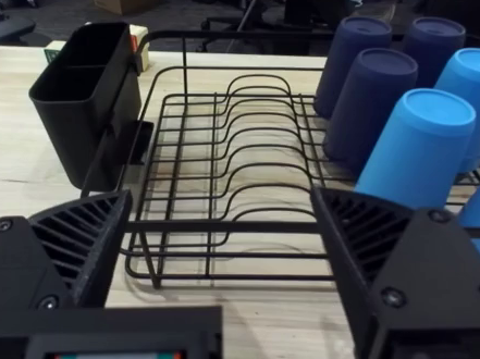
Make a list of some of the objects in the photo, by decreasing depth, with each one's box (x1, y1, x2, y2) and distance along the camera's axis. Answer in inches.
- cardboard box: [45, 25, 149, 71]; 22.2 in
- dark blue plastic cup: [313, 16, 392, 119]; 15.8 in
- dark blue plastic cup: [403, 17, 466, 88]; 15.6 in
- black utensil holder: [29, 23, 141, 191]; 14.9 in
- dark blue plastic cup: [323, 48, 418, 176]; 13.1 in
- light blue plastic cup: [355, 89, 476, 209]; 11.6 in

